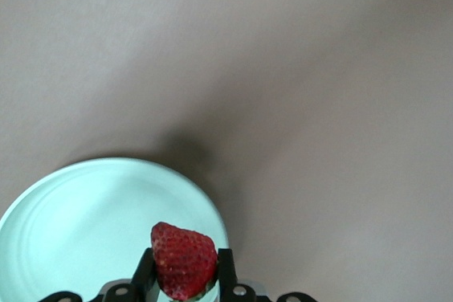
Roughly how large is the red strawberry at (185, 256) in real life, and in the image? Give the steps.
Actual size ~ 3.2 cm
Edge pixels: (180, 229), (193, 300)
Size in pixels = sqrt((193 - 180)**2 + (300 - 229)**2) = 72 px
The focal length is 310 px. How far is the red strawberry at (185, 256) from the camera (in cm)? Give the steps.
Depth = focal length * actual size / size in pixels = 310 * 3.2 / 72 = 13.8 cm
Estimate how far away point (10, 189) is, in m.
0.262
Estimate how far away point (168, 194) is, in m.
0.278
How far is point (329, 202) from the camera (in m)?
0.322
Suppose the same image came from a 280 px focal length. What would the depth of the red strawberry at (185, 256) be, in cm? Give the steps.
Depth = focal length * actual size / size in pixels = 280 * 3.2 / 72 = 12.4 cm
